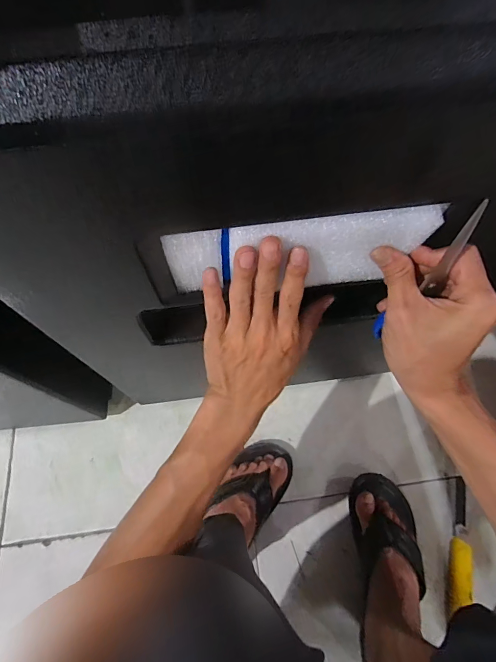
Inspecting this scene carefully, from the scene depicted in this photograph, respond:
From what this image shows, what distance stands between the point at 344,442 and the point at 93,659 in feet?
1.605

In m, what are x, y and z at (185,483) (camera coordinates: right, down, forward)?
(-0.053, 0.128, 0.306)

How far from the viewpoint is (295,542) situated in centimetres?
57.6

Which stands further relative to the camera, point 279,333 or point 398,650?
point 398,650

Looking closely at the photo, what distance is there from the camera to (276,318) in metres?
0.294

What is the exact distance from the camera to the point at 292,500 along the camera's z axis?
0.604 metres

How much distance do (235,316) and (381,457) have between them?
0.481 metres

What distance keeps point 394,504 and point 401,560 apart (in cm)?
7.8

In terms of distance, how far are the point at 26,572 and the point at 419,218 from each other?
27.58 inches

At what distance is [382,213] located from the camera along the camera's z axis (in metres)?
0.234

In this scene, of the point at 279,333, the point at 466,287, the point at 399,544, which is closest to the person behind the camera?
the point at 466,287

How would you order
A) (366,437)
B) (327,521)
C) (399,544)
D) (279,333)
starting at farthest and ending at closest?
1. (366,437)
2. (327,521)
3. (399,544)
4. (279,333)

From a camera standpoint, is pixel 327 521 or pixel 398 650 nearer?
pixel 398 650

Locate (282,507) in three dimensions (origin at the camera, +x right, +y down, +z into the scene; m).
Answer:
(0.056, 0.289, 0.602)

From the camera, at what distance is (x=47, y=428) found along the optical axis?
0.633 metres

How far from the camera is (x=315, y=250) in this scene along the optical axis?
254 millimetres

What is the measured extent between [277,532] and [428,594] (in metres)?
0.228

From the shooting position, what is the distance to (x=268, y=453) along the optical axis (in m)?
0.606

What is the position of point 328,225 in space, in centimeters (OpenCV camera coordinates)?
(5.3, -7.0, 23.5)

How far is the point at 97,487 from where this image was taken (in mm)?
602

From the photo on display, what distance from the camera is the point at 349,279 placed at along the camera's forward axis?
11.97 inches

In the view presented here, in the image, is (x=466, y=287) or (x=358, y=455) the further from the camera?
(x=358, y=455)

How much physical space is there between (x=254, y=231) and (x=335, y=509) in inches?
20.55
